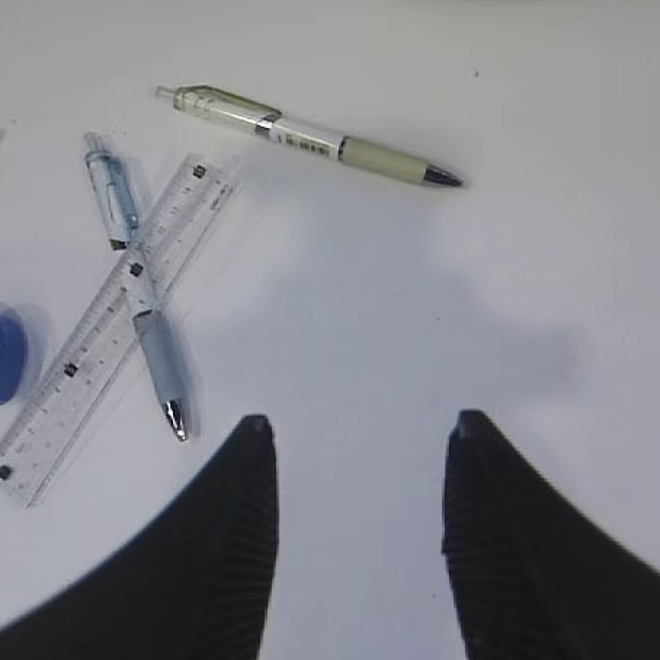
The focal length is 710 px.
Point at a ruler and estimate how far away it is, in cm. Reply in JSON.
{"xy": [28, 460], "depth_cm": 29.9}
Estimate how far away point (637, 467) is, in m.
0.267
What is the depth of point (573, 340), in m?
0.283
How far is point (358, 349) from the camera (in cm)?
29.3
